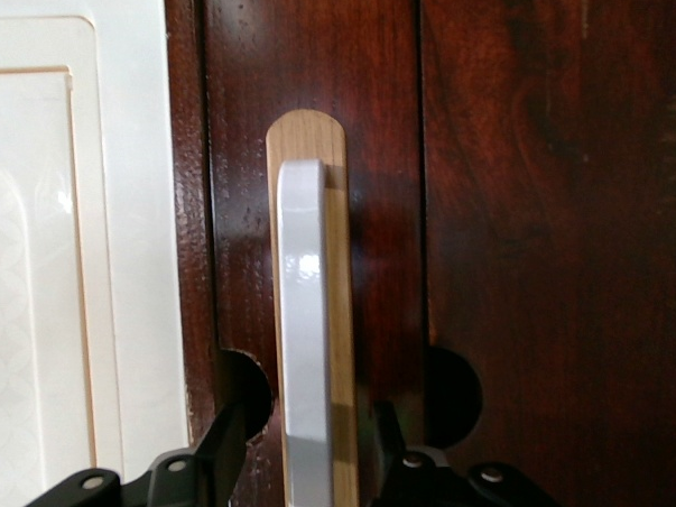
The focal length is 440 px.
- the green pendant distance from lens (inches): no green pendant in view
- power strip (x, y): not found
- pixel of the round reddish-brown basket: not found
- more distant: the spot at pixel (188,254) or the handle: spot at pixel (188,254)
